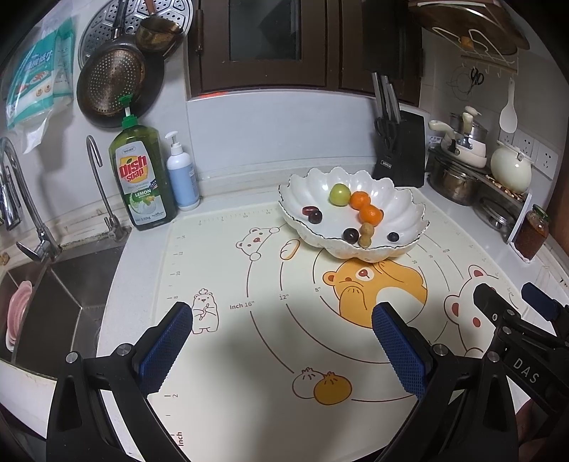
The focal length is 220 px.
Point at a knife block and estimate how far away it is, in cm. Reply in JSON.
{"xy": [402, 149], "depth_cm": 47.9}
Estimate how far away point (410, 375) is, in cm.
6.2
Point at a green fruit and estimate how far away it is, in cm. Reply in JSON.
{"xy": [339, 194], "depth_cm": 44.6}
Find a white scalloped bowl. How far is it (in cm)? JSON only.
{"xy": [313, 185], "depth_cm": 47.4}
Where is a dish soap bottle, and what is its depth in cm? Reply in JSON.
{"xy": [142, 178], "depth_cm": 35.8}
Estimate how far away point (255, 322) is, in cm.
26.7
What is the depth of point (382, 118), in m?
0.466
